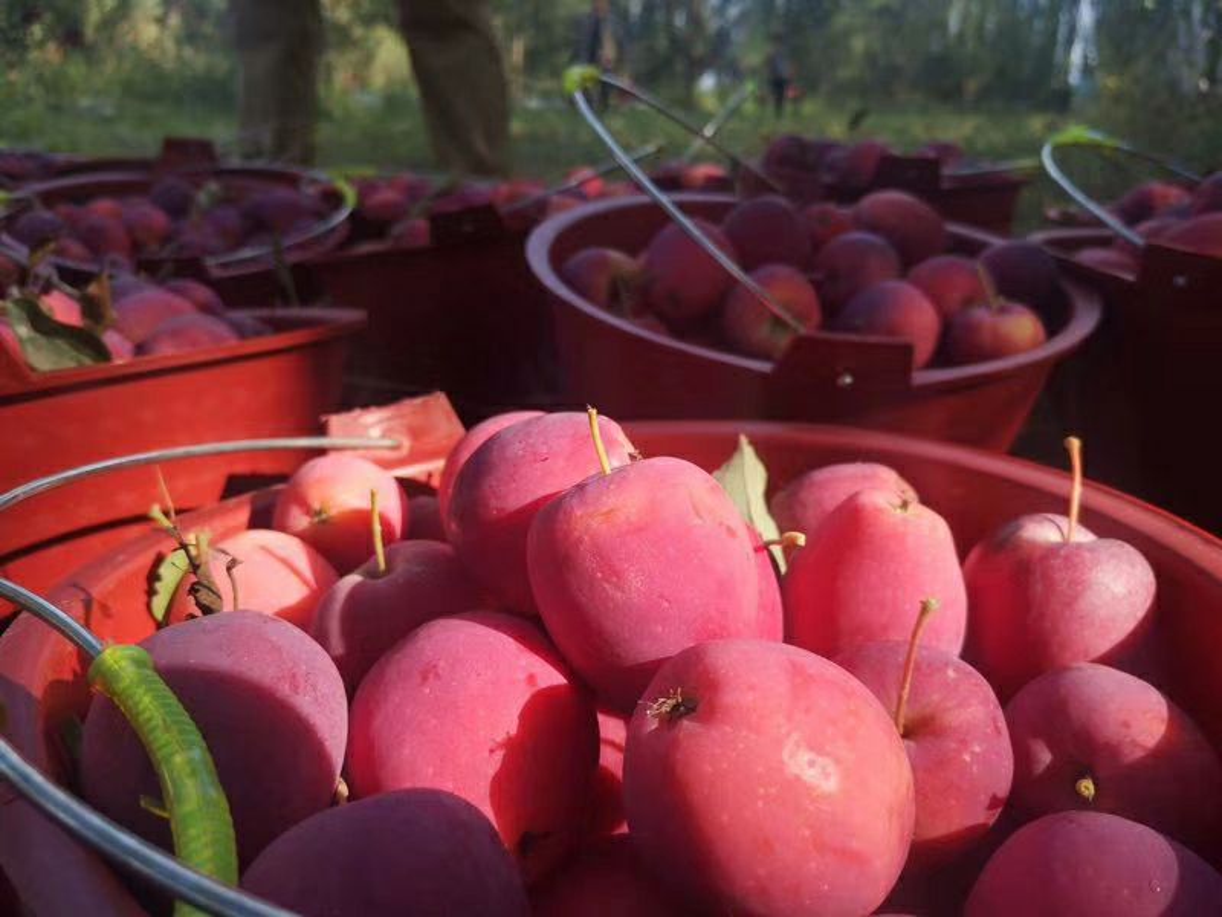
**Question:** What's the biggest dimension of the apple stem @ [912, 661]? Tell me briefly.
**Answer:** About 2.7 cm.

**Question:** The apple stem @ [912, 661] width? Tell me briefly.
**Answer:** roughly 0.2 cm

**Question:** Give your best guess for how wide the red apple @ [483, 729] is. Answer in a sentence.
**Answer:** My estimate is 5.0 cm.

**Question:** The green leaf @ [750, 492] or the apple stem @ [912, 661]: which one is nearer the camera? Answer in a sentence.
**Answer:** The apple stem is nearer.

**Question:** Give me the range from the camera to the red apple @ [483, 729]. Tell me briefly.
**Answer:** 31.5 cm or so.

